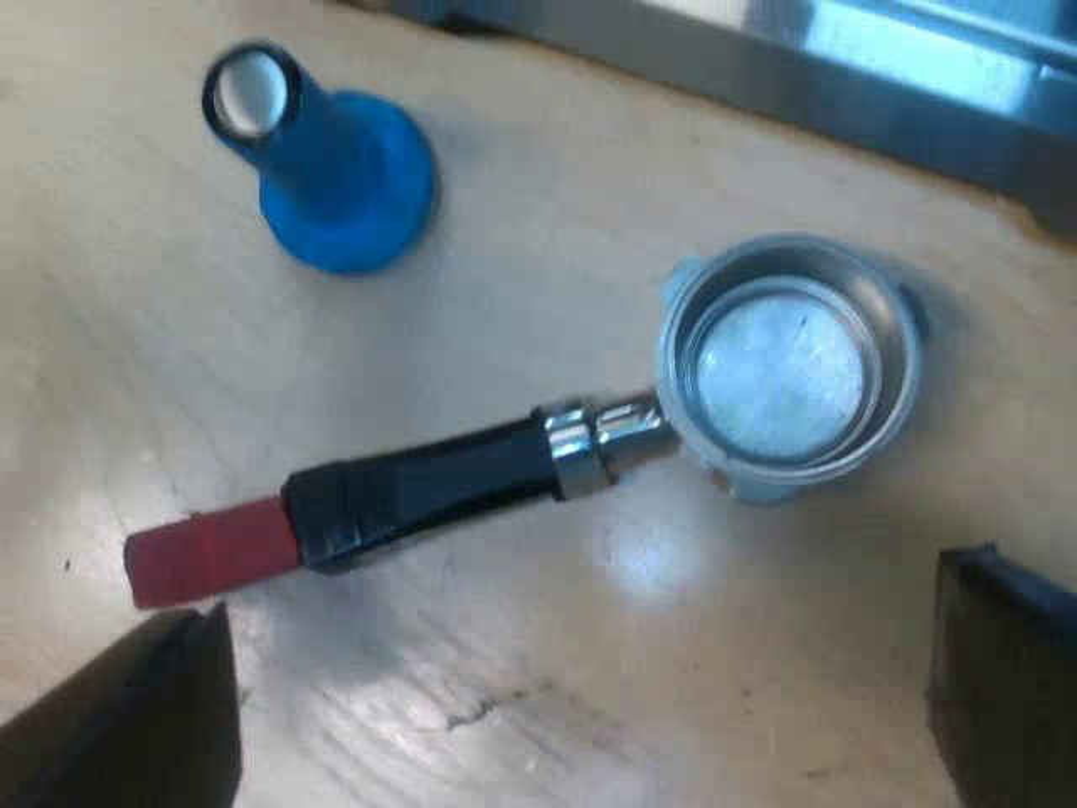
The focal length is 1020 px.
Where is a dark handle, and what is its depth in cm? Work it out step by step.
Location: (349, 505)
Opposite edges: (293, 528), (550, 457)
Apparent span = √((550 − 293)² + (528 − 457)²) = 267 px
Actual span ≈ 6.9 cm
Depth = focal length × actual span / apparent span = 1020 × 6.9 / 267 = 26.4 cm
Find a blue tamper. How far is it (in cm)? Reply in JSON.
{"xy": [342, 159], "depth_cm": 25.9}
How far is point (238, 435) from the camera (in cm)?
30.0
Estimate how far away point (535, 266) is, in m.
0.291
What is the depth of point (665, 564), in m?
0.278
